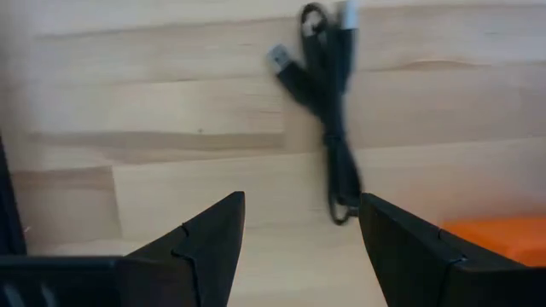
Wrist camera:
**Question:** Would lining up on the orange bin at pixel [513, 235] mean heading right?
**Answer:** Yes

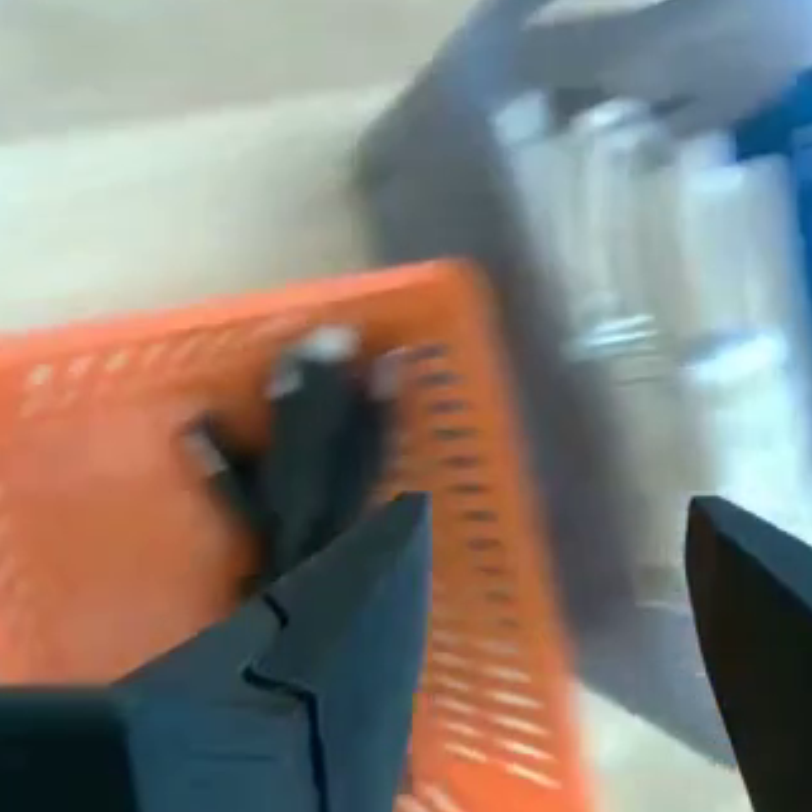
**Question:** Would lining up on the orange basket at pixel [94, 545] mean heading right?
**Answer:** No

